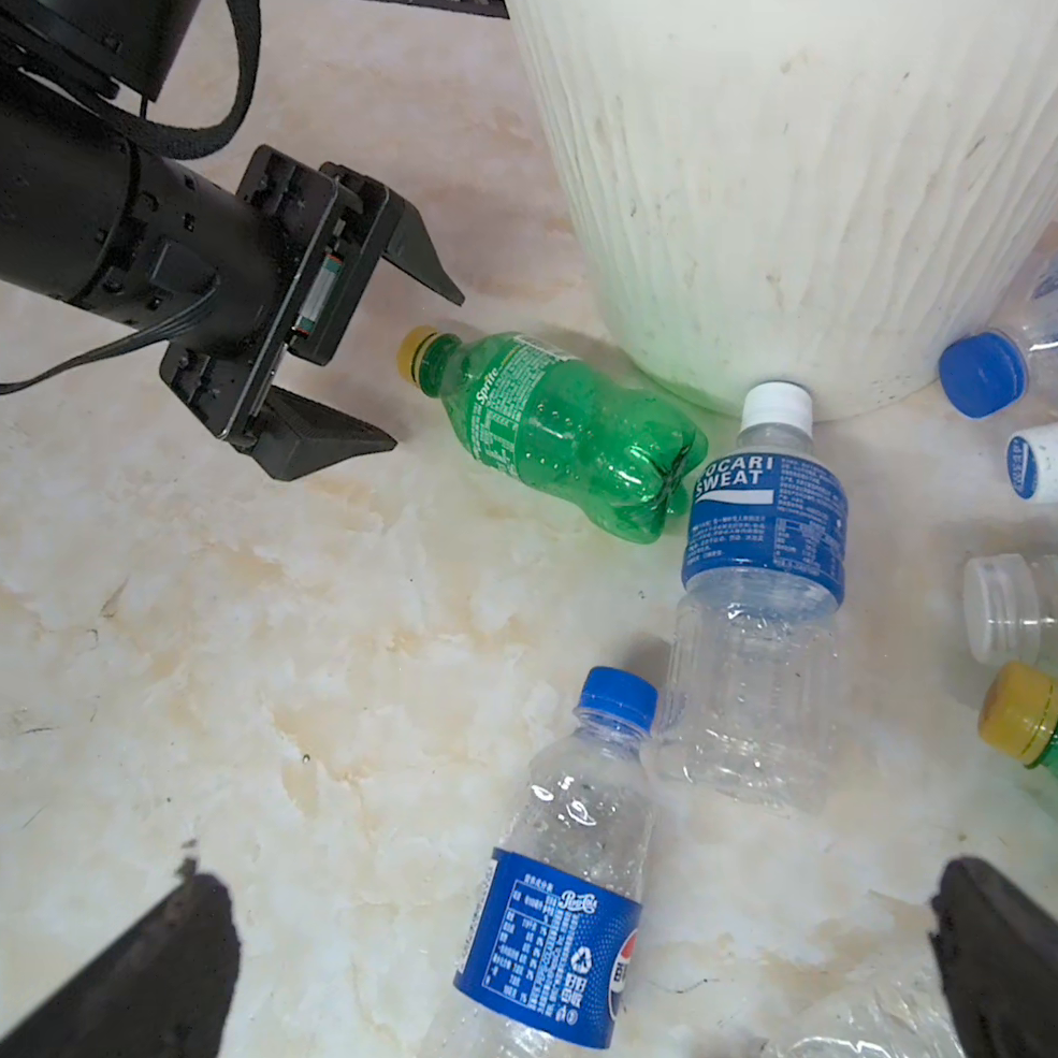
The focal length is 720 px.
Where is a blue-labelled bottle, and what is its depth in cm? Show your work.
Location: (551, 950)
Endpoints: (479, 908), (634, 942)
Apparent size = sqrt((634 - 479)^2 + (942 - 908)^2) = 159 px
Physical size ≈ 5.3 cm
Distance = focal length * physical size / apparent size = 720 * 5.3 / 159 = 24.0 cm
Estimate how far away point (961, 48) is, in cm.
18.1
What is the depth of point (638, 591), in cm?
33.6
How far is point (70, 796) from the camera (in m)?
0.338
